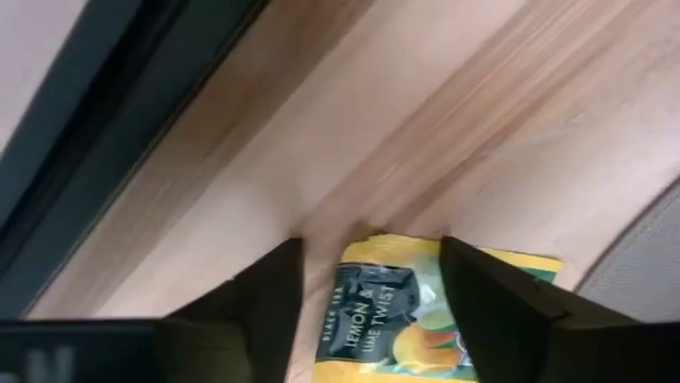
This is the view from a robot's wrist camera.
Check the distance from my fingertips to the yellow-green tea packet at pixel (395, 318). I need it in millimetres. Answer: 21
